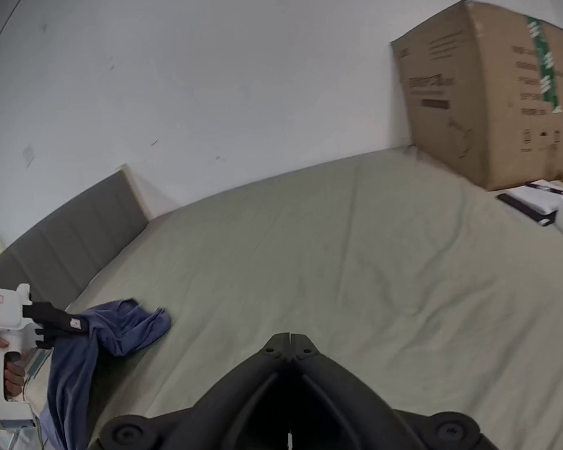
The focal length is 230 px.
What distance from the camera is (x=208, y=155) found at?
3.691 feet

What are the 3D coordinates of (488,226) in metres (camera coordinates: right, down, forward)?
(0.418, -0.004, 0.353)

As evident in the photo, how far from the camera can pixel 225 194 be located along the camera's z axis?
1.122 meters

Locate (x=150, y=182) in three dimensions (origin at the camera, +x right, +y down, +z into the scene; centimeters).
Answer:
(-76.1, -25.8, 122.9)

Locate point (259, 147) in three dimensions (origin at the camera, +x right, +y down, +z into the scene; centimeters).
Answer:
(-10.3, -37.1, 107.8)

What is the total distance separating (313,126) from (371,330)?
93.3 centimetres

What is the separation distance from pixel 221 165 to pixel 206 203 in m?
0.210

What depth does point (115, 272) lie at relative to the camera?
0.768 m

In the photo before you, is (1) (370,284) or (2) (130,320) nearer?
(1) (370,284)

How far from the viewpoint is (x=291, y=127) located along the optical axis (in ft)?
3.336

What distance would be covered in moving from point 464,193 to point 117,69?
5.370 feet

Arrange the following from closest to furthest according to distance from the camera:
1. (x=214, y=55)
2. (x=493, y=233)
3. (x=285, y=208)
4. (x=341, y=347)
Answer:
(x=341, y=347) < (x=493, y=233) < (x=285, y=208) < (x=214, y=55)

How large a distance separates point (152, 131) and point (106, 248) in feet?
2.118

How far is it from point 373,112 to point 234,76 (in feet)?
2.114

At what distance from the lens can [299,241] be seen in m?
0.530

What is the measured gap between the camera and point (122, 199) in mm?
1105

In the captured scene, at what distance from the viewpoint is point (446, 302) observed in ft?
0.876

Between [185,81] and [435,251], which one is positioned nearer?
[435,251]

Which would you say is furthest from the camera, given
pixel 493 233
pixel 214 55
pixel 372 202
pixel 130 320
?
pixel 214 55

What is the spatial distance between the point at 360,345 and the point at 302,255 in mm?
240

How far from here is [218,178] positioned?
1.180 m

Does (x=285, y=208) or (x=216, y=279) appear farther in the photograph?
(x=285, y=208)

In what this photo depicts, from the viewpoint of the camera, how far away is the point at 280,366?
7.9 centimetres
